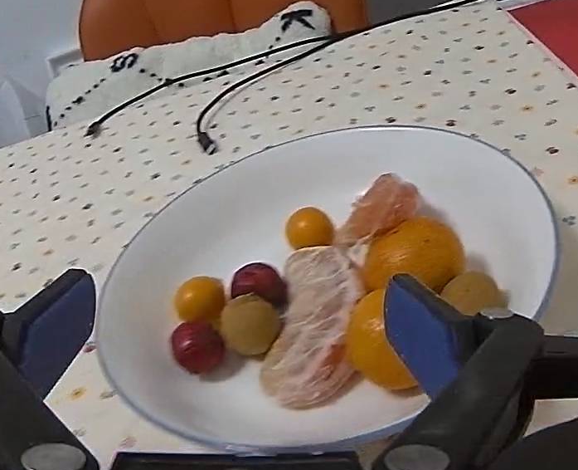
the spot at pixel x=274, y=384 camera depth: 24.5 centimeters.
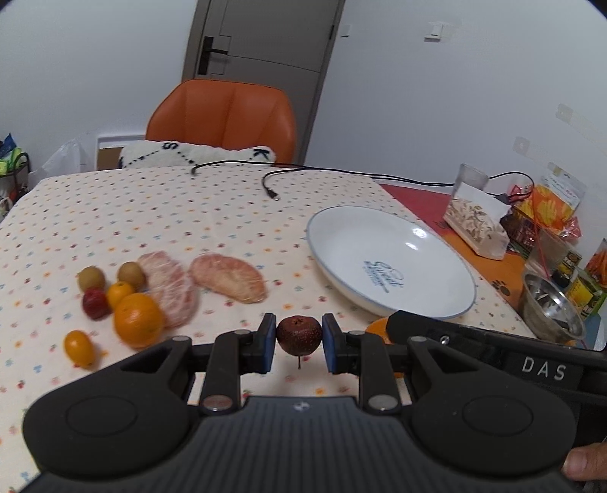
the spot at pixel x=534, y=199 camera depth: 59.1 centimeters.
